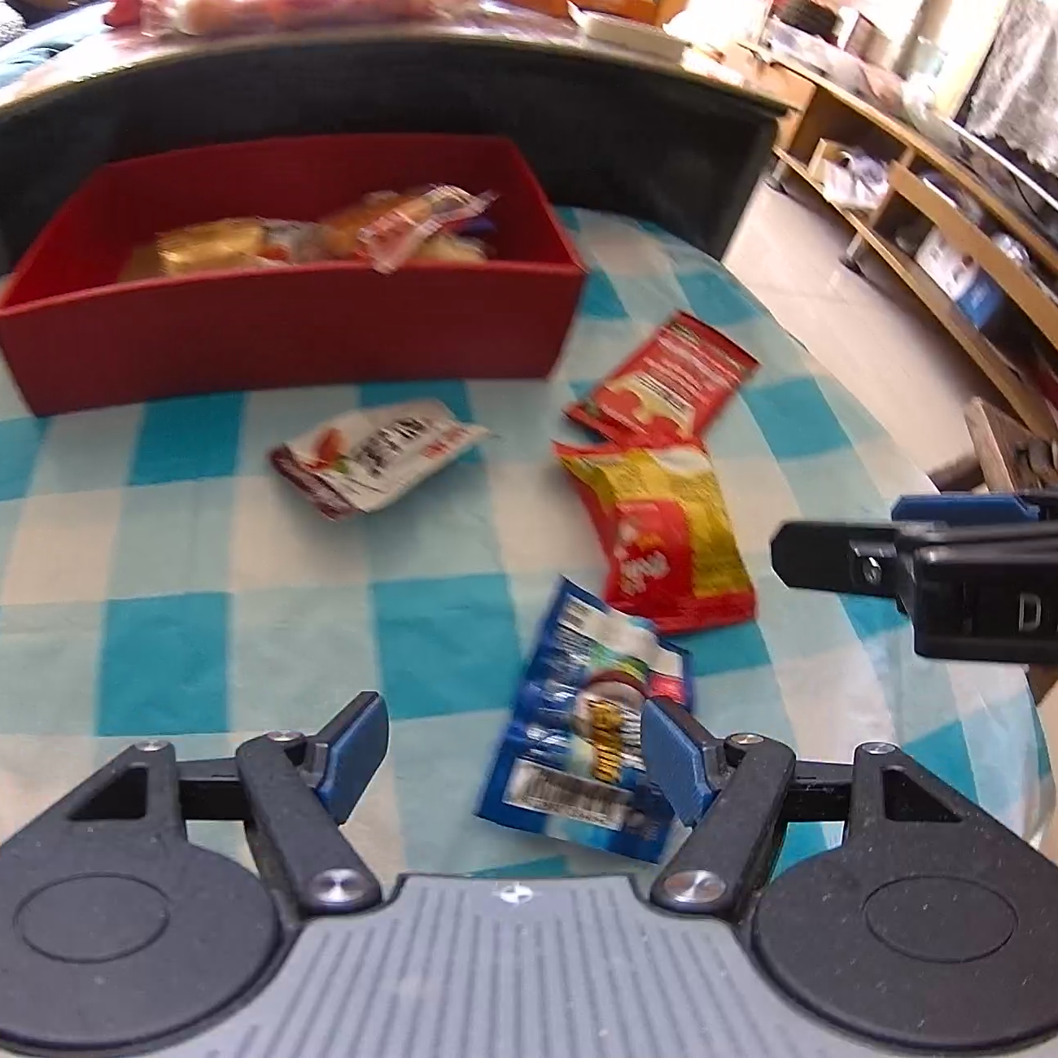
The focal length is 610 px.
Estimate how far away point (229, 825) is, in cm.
16.6
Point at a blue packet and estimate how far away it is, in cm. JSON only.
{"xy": [582, 732], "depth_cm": 20.0}
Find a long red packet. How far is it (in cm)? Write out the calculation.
Position in the image: (663, 382)
Endpoints: (624, 361), (711, 422)
Size in the image = √((711 - 624)² + (422 - 361)²) = 106 px
Actual size ≈ 5.7 cm
Distance from the camera = focal length × actual size / size in the image = 610 × 5.7 / 106 = 32.8 cm
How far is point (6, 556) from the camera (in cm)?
19.6
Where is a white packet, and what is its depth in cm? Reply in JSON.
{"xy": [379, 459], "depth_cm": 24.4}
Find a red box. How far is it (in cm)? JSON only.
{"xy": [282, 325], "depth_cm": 23.9}
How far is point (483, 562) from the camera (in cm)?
24.4
